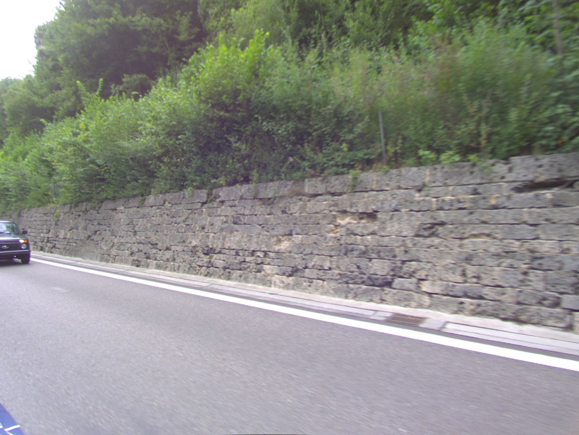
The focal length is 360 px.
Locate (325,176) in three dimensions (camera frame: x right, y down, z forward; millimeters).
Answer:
(747, -837, 7589)

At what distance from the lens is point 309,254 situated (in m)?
7.01

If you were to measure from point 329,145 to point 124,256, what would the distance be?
7654mm

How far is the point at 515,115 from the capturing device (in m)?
5.47

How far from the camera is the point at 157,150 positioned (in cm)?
1104

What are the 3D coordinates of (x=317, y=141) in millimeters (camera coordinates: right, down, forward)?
(605, -1644, 8095)

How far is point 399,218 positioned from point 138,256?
820 centimetres

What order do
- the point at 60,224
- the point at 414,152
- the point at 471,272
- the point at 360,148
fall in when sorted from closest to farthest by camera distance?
the point at 471,272 → the point at 414,152 → the point at 360,148 → the point at 60,224

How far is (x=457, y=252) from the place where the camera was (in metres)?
5.47

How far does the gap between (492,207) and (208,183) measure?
22.3 ft

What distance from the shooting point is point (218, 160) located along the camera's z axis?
30.8 ft

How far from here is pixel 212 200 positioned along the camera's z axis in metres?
9.39

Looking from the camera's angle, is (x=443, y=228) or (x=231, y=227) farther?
(x=231, y=227)

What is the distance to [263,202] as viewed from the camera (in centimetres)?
841

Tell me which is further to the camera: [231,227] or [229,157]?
[229,157]

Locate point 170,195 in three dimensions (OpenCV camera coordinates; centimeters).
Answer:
(-360, -65, 1070)

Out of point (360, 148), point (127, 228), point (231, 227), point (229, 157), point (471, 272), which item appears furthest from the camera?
point (127, 228)

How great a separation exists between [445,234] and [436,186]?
793 mm

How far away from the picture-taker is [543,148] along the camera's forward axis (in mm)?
5554

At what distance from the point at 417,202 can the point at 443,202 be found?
39cm

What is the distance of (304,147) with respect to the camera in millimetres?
7956

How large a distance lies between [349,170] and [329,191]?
570 mm
